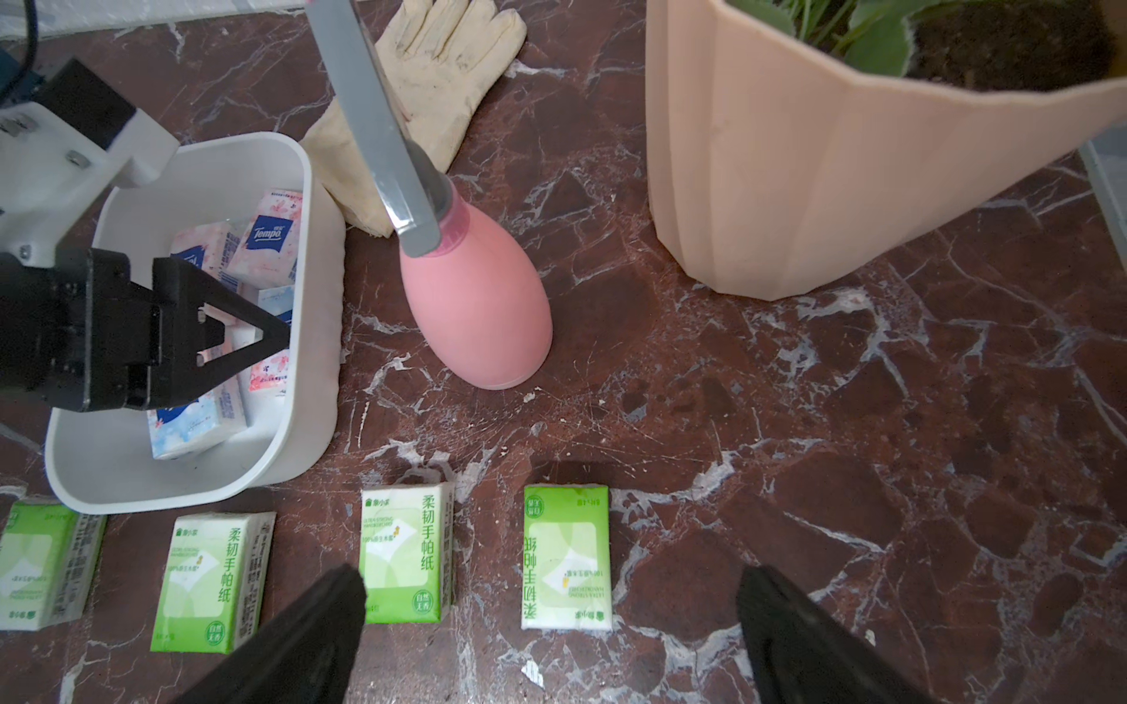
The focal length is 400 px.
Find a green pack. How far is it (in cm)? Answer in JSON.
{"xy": [565, 599], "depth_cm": 22.6}
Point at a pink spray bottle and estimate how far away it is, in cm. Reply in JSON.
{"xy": [471, 280], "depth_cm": 18.6}
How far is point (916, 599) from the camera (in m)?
0.233
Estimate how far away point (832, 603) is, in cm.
23.7
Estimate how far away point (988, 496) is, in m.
0.243
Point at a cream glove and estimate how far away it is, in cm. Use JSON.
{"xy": [448, 47], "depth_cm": 37.7}
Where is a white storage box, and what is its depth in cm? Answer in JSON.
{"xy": [107, 475], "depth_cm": 26.2}
